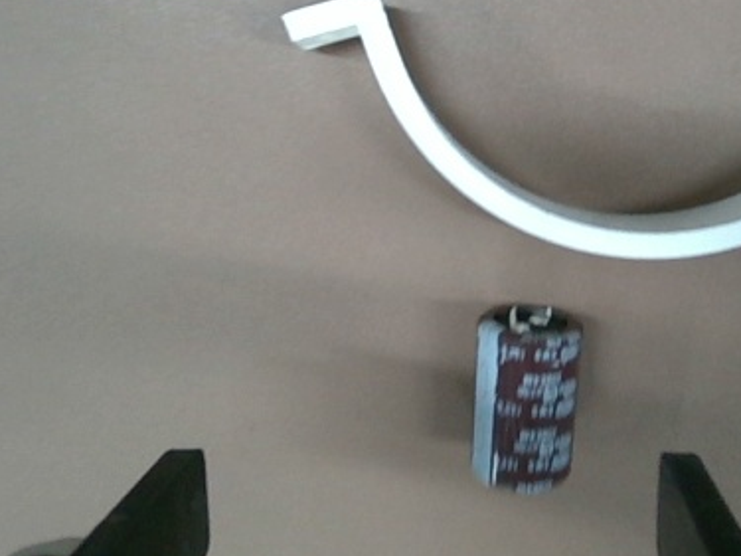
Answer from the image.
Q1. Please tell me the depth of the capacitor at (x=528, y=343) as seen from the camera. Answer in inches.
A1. Somewhere near 8.2 in.

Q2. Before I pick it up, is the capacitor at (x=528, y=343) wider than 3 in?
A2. no

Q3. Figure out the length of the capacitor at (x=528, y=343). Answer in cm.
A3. About 5.2 cm, I think.

